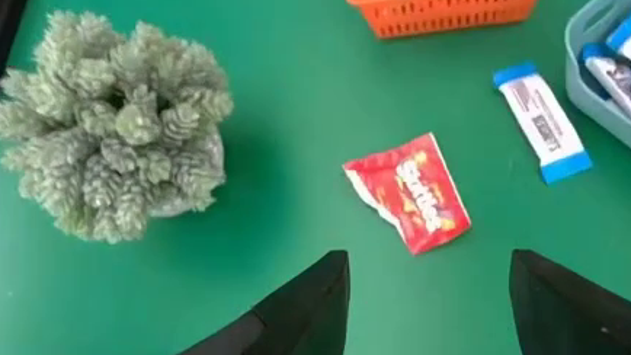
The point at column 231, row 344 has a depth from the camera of 65 mm.
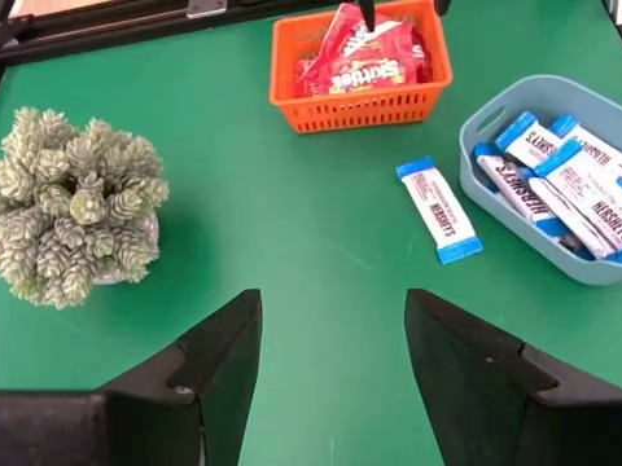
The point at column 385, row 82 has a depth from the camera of 376 mm.
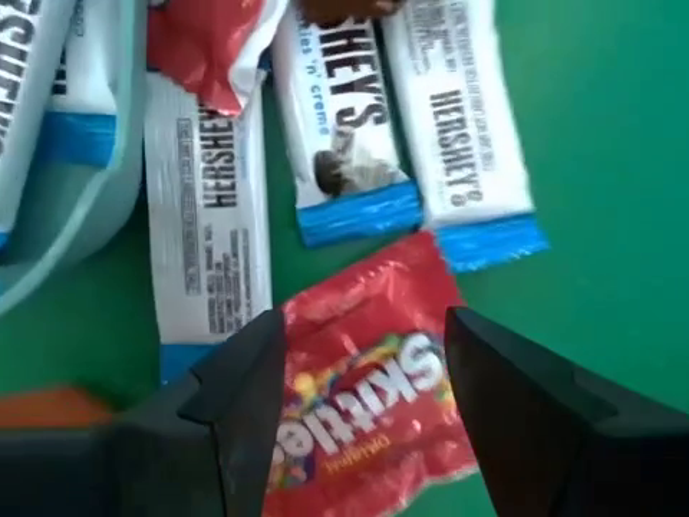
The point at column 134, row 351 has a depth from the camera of 130 mm.
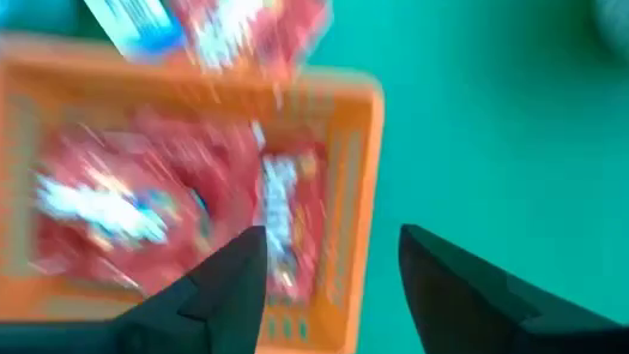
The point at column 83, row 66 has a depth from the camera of 137 mm.
